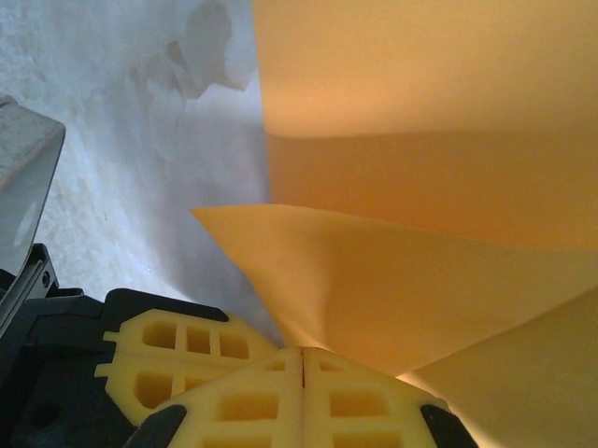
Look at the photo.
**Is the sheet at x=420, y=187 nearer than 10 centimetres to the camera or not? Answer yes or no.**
yes

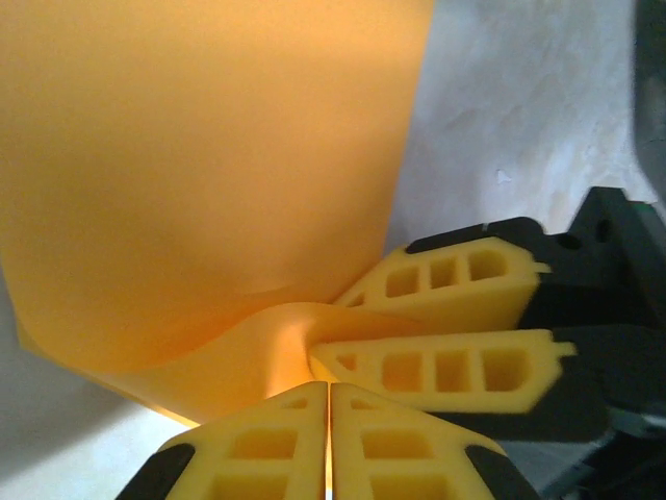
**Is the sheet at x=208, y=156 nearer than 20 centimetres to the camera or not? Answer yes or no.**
yes

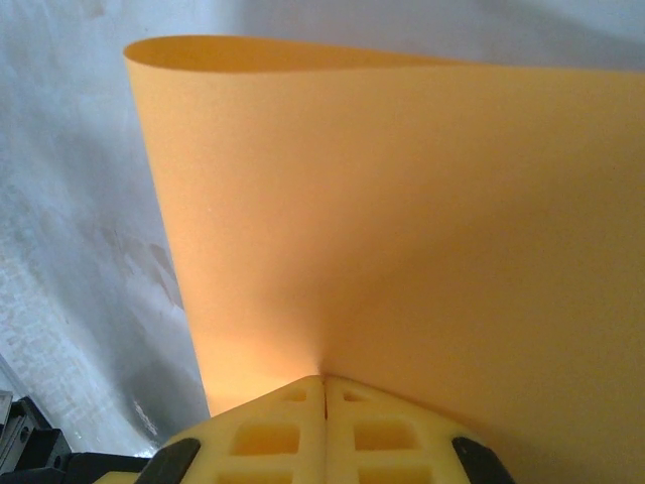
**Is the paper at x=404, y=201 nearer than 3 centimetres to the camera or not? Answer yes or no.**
no

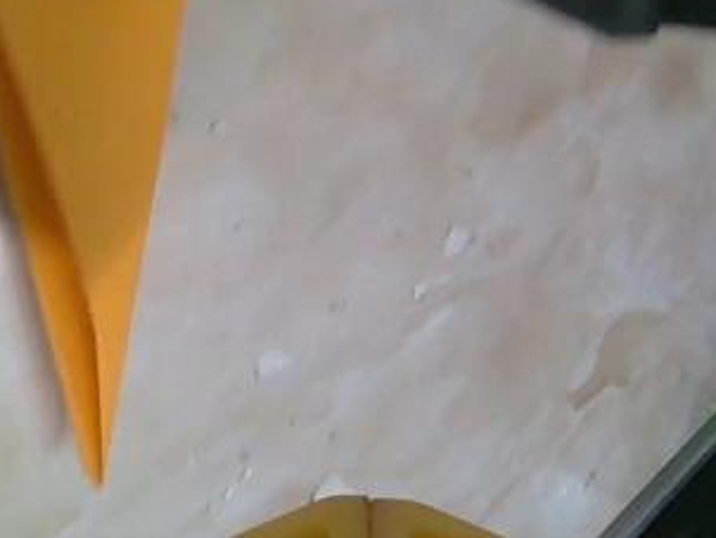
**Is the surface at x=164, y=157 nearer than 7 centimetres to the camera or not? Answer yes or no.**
no

